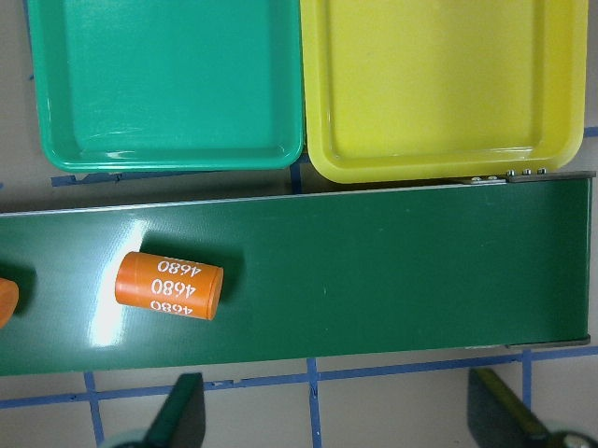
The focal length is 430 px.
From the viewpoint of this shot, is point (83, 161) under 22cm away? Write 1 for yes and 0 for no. 0
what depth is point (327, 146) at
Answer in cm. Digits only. 42.5
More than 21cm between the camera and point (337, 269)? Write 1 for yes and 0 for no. 1
